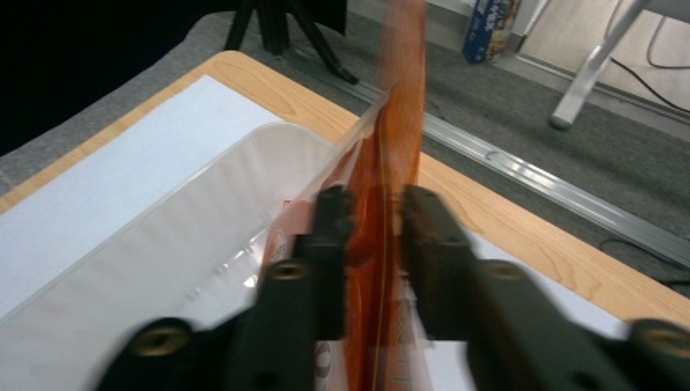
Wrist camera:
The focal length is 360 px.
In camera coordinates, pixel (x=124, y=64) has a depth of 46.8 inches.
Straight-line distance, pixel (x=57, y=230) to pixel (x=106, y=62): 43.1 inches.
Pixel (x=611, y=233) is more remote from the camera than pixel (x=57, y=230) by 29.2 inches.
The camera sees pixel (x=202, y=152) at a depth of 13.5 inches.
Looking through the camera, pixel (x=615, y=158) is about 46.3 inches away.
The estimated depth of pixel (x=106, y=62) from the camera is 44.8 inches.
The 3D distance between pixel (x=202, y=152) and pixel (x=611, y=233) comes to 46.0 inches.
